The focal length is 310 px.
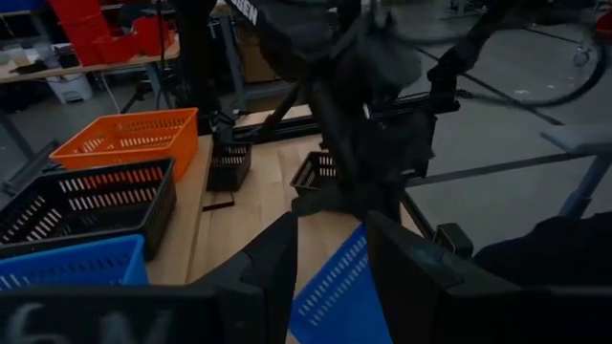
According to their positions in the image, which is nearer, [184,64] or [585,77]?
[184,64]

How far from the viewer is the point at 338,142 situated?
0.33 metres

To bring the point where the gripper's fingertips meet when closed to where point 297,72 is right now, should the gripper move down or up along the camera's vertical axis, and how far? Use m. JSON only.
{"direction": "up", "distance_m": 0.126}

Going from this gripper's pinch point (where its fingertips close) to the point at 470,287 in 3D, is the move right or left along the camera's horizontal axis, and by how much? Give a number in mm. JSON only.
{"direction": "right", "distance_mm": 21}

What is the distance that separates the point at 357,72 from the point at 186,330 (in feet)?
0.90

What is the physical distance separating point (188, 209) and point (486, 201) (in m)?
1.87

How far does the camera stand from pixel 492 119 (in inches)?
102.83

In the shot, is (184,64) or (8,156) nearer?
(184,64)

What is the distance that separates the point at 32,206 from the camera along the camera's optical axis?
12.72 inches

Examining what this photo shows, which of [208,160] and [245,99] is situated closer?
[208,160]

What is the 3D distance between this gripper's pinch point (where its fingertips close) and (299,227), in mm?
418

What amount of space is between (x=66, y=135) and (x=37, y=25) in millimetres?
1514

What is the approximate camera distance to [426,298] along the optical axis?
2.60 inches

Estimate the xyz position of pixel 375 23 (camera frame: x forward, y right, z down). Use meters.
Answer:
(0.284, 0.062, -0.140)

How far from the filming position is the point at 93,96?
3918 millimetres

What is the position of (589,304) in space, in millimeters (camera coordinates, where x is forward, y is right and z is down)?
(35, 32, 15)

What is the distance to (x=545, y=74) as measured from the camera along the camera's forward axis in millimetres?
3338

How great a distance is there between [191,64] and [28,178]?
2.86 m

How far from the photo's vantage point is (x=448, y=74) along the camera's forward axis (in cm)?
77.3

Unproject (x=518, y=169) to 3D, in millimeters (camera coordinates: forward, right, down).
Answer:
(2016, 1383, -36)

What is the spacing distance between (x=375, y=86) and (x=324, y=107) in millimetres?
63

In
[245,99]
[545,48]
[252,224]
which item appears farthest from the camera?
[545,48]

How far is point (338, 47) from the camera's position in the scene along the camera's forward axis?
29.3 centimetres

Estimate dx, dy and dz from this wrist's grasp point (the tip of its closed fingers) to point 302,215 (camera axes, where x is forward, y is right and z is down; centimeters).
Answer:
(19.0, -1.6, 2.0)

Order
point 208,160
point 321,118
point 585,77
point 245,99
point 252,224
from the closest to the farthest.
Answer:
point 321,118 → point 208,160 → point 252,224 → point 245,99 → point 585,77

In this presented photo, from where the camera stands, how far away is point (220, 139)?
74.4cm

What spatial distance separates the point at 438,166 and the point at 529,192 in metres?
0.54
